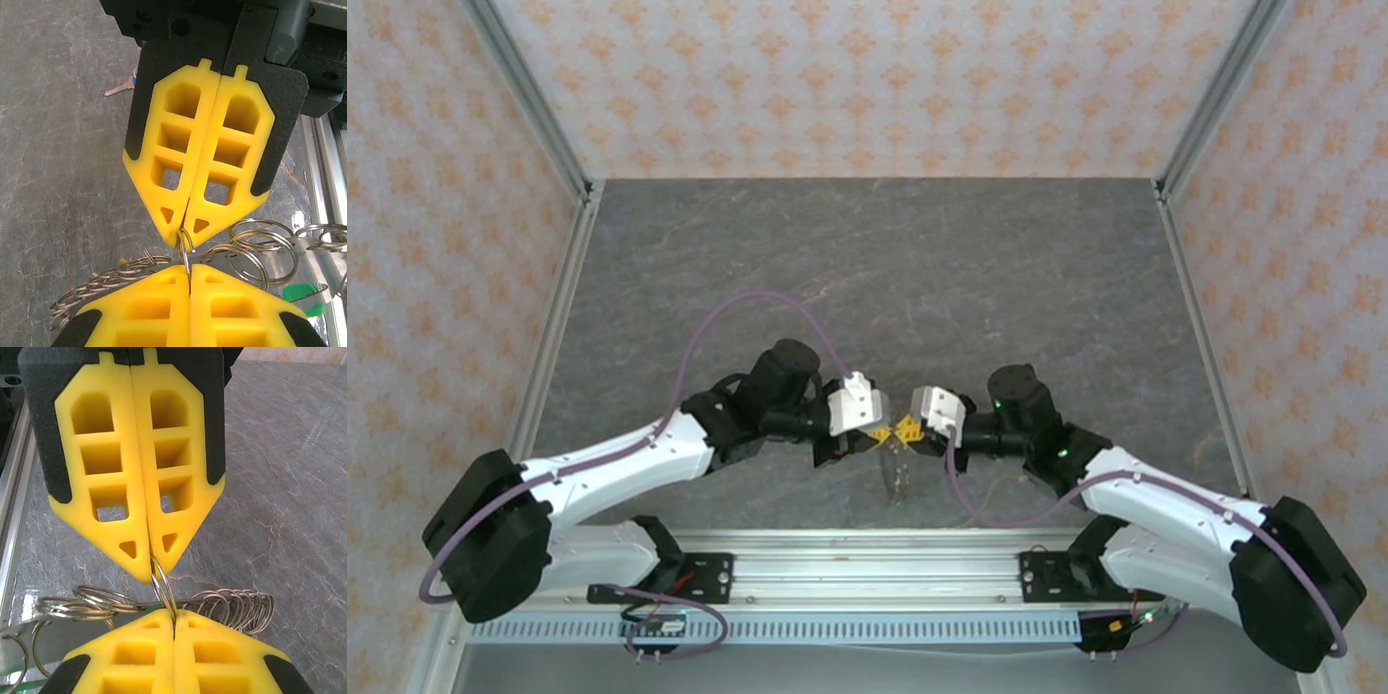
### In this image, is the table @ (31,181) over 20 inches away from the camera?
No

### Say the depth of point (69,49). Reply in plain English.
15.3 inches.

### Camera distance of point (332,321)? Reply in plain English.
Point (332,321) sits about 7.8 inches away.

